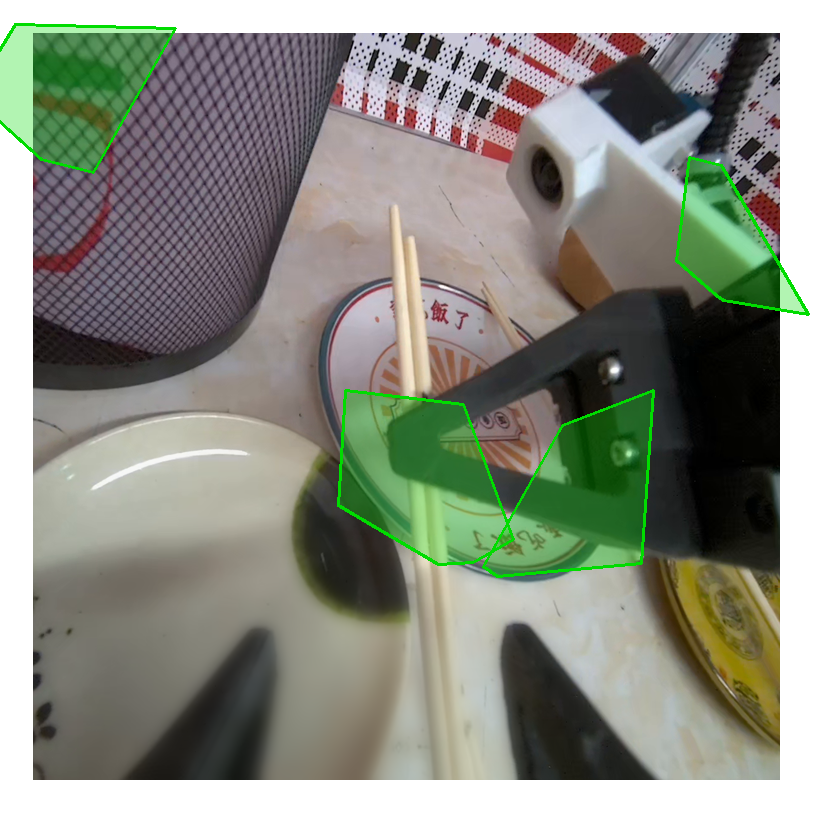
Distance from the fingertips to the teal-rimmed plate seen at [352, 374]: 7 in.
